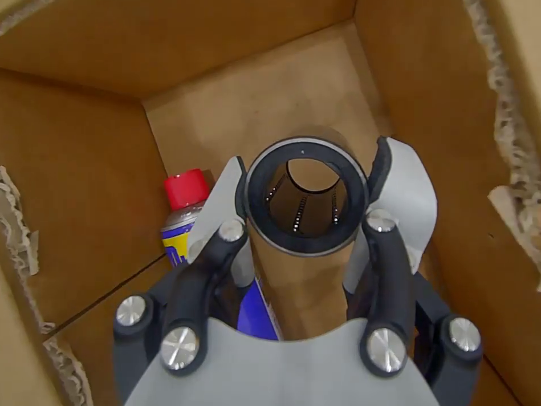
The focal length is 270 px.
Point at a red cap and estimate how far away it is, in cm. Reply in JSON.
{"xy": [186, 189], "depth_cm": 21.4}
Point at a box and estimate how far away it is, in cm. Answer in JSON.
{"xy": [237, 15], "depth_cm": 17.7}
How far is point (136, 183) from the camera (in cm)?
21.8
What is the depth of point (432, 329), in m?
0.070
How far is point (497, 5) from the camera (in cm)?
8.9
